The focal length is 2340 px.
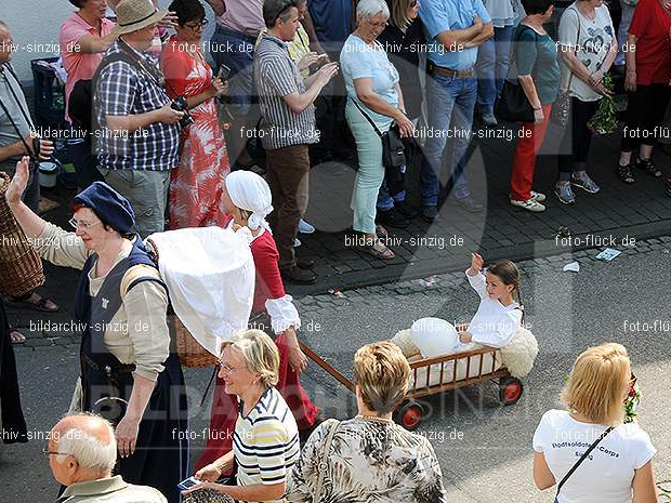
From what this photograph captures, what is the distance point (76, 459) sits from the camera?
896cm

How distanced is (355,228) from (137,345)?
8.71 m

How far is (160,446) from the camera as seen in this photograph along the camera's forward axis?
1203 centimetres

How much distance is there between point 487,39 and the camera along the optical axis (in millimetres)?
22908

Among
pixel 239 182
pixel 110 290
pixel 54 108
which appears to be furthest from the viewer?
pixel 54 108

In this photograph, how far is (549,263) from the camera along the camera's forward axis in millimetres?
20034

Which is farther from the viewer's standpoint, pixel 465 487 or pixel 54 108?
pixel 54 108

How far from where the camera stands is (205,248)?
1222cm

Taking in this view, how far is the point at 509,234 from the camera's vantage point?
68.5 ft

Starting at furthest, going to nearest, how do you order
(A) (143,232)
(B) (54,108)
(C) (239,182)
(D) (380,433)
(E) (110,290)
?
(B) (54,108) > (A) (143,232) > (C) (239,182) > (E) (110,290) > (D) (380,433)

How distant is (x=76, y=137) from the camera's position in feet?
63.2

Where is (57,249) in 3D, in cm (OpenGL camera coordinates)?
(-145, 1, -1223)

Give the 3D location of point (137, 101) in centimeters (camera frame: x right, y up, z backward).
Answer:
(-140, 106, -1658)

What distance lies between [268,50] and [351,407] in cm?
347

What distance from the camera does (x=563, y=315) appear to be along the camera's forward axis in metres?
18.3

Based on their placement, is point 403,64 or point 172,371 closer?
point 172,371

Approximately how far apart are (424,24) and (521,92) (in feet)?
3.53

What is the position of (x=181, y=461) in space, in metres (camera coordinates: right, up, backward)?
(-0.81, -1.10, -12.30)

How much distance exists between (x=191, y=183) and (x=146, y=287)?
712 centimetres

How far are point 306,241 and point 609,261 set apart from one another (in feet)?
8.58

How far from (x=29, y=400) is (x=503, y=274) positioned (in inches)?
125

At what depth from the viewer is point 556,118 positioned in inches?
884

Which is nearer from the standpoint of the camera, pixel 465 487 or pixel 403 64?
pixel 465 487
